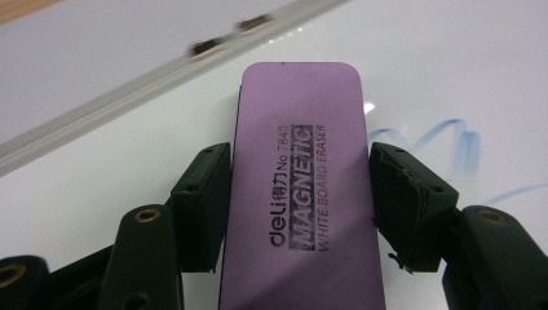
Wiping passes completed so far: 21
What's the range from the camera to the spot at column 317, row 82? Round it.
4 inches
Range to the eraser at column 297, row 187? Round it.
3 inches
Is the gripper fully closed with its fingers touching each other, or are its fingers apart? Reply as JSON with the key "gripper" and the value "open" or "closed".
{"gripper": "open"}
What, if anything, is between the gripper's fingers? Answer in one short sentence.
A purple whiteboard eraser is between the gripper's fingers.
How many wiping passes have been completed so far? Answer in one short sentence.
21 wiping passes have been completed so far.
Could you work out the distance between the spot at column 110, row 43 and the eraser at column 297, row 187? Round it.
7 inches
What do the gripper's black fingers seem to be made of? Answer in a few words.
Black plastic
